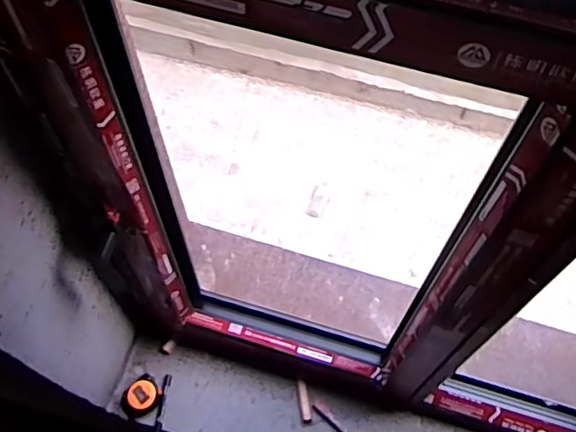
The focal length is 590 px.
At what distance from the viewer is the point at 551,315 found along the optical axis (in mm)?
2665

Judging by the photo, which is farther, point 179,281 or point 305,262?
point 305,262

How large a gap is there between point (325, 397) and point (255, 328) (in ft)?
0.69

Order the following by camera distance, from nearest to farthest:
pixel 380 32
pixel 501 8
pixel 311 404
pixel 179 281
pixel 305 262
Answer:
pixel 501 8
pixel 380 32
pixel 179 281
pixel 311 404
pixel 305 262

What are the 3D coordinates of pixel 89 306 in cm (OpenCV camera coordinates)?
(-33.2, 15.1, 98.8)

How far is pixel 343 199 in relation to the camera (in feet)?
9.58

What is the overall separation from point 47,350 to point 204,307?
0.40 m

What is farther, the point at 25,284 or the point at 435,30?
the point at 25,284

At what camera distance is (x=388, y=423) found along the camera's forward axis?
121.2cm

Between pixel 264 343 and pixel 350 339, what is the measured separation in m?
0.20

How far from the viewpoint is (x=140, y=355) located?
49.40 inches

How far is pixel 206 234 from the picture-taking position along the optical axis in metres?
1.39

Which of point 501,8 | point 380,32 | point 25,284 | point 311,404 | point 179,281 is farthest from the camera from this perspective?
point 311,404

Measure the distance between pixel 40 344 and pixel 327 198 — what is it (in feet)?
7.07

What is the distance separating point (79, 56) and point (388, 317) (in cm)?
94.8

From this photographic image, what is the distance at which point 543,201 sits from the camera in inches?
19.93

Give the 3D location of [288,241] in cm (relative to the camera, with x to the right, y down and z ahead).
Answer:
(0.4, 12.2, 282.8)

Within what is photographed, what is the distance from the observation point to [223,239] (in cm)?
138.8

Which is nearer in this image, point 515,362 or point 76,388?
point 76,388

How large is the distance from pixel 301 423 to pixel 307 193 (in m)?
1.83

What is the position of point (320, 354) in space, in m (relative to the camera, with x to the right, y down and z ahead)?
(0.066, 0.277, 1.173)

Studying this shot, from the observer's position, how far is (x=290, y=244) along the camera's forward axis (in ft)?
9.27

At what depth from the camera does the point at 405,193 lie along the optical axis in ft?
9.49
